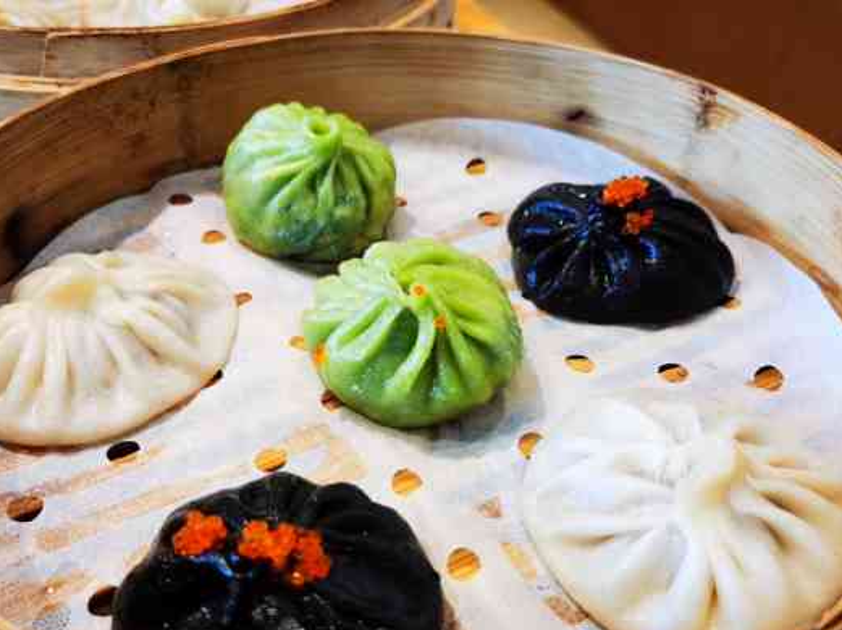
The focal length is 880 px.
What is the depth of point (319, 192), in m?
0.213
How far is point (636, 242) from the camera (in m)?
0.201
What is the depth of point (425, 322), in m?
0.178
